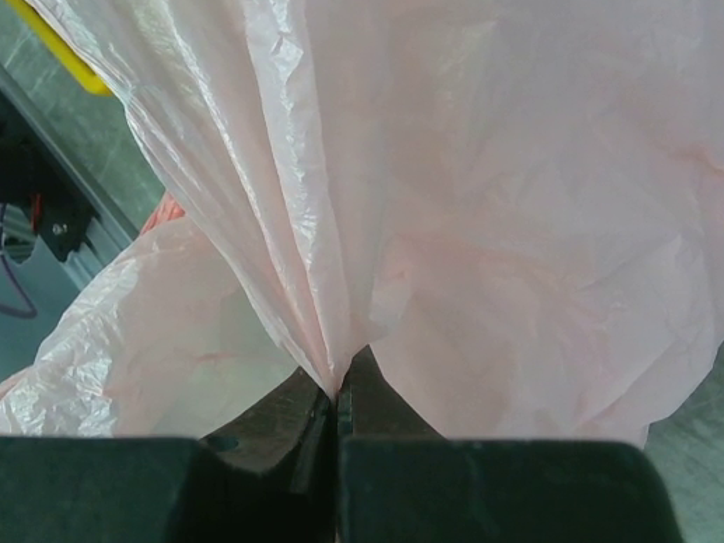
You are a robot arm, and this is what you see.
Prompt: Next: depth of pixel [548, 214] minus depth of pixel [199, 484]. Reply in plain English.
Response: Approximately 19.4 cm.

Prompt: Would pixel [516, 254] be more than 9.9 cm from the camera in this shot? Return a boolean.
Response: True

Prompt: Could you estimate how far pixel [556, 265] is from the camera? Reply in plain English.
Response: That's 22.8 cm.

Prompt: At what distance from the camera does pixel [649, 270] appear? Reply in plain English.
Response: The camera is 22.7 cm from pixel [649, 270].

